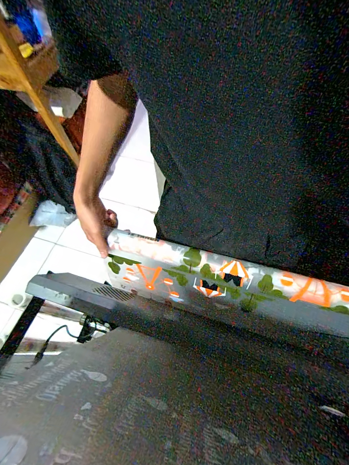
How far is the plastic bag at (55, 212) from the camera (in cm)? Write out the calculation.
Edge pixels: (32, 216), (76, 217)
True size: about 26.6 cm
Size in the image = sqrt((76 - 32)^2 + (217 - 216)^2) = 44 px
Focal length: about 220 px
Depth = focal length * true size / size in the image = 220 * 26.6 / 44 = 133.0 cm
